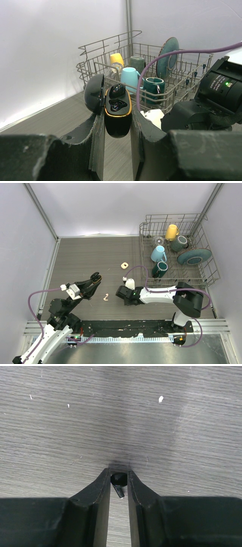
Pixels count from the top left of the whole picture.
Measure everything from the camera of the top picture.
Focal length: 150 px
What depth would a depth sensor at the camera report for the case @ (118,120)? -> 4.5 inches from the camera.
